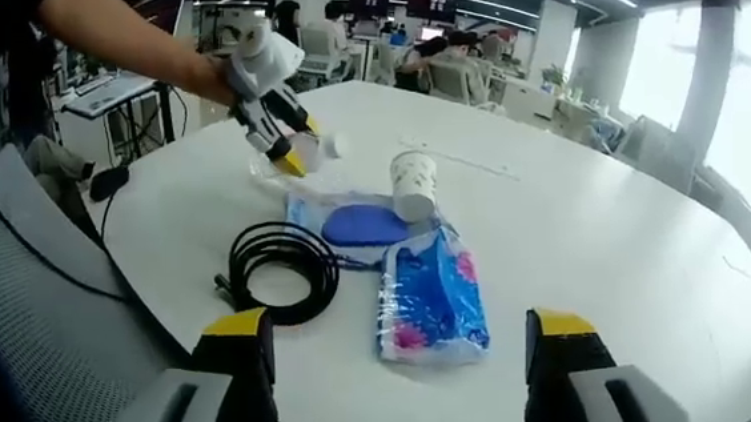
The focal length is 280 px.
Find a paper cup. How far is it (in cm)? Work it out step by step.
Position in the image: (413, 185)
Edges: (413, 151), (413, 224)
Span in pixels = 224 - 151 = 73 px
Physical span: about 10.2 cm
Depth = focal length * physical span / span in pixels = 280 * 10.2 / 73 = 39.1 cm
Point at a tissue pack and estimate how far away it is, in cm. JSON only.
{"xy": [432, 296], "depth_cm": 25.3}
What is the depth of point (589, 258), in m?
0.372
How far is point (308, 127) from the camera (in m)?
0.377
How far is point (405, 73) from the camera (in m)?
2.412
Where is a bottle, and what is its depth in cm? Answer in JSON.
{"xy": [309, 151], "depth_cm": 35.6}
